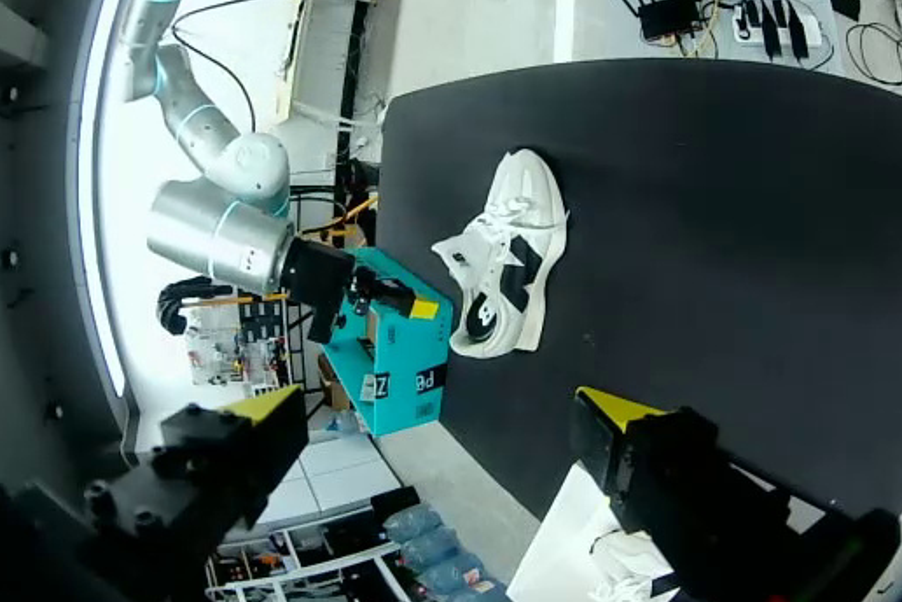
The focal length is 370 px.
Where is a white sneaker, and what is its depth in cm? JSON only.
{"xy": [502, 256], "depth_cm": 46.1}
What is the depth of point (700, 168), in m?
0.293
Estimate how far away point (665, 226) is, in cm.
33.7
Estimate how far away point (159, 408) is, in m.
2.899
